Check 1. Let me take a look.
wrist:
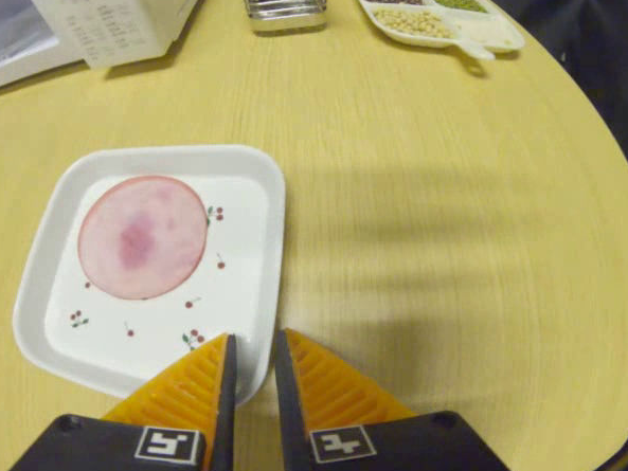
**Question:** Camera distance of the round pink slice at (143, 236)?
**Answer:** 6.6 in

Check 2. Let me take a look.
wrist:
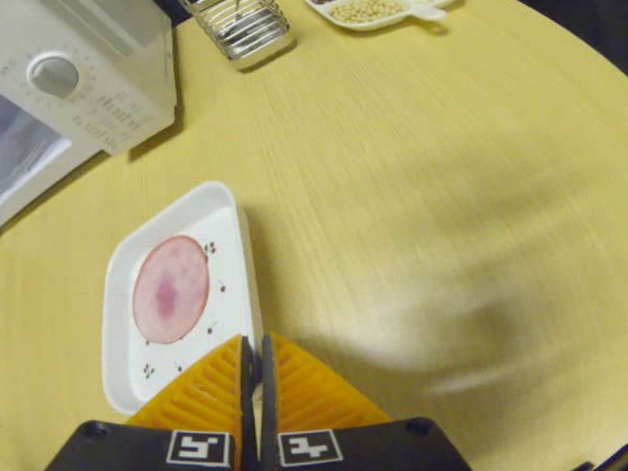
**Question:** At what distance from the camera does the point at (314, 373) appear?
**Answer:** 4.6 in

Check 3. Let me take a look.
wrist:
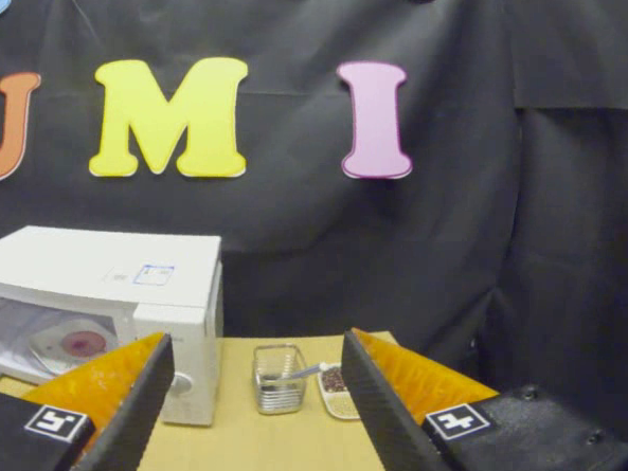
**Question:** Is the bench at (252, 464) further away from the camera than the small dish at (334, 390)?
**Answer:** no

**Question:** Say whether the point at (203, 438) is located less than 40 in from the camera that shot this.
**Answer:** yes

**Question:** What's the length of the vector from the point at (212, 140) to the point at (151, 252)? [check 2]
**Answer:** 4.9 in

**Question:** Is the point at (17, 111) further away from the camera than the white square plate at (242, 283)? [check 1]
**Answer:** yes

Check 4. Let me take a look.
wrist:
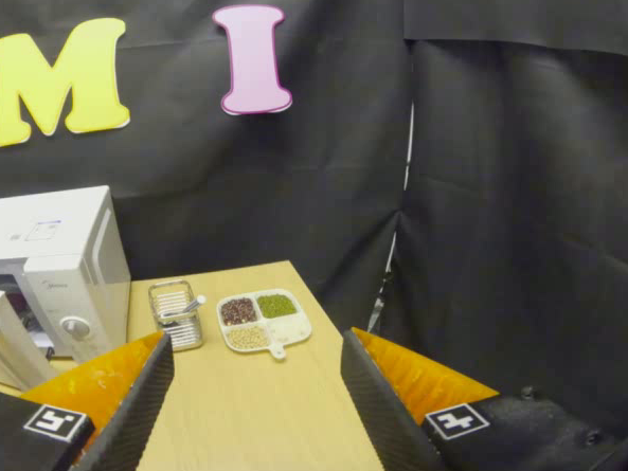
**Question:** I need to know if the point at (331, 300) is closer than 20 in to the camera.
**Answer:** no

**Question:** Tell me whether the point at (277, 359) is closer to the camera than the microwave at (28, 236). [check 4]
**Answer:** no

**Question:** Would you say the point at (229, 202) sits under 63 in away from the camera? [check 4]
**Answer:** yes

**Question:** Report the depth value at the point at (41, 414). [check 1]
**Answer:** 4.9 in

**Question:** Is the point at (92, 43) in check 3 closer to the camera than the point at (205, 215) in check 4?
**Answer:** yes

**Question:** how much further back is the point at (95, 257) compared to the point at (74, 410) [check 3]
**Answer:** 14.5 in

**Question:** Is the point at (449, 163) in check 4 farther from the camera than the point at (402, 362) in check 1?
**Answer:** yes

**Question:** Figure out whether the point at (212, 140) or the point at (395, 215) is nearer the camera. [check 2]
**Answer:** the point at (395, 215)

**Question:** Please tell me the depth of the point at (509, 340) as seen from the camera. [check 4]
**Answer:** 29.8 in

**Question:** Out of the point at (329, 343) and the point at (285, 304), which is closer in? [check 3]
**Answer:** the point at (329, 343)

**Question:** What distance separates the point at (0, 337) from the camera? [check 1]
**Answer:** 5.6 in

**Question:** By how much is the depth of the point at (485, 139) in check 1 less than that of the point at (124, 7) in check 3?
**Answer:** 12.1 in

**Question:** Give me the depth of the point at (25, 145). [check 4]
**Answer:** 20.6 in

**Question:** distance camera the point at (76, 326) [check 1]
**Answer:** 5.8 in

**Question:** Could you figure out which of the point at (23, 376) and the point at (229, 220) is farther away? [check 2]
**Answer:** the point at (23, 376)

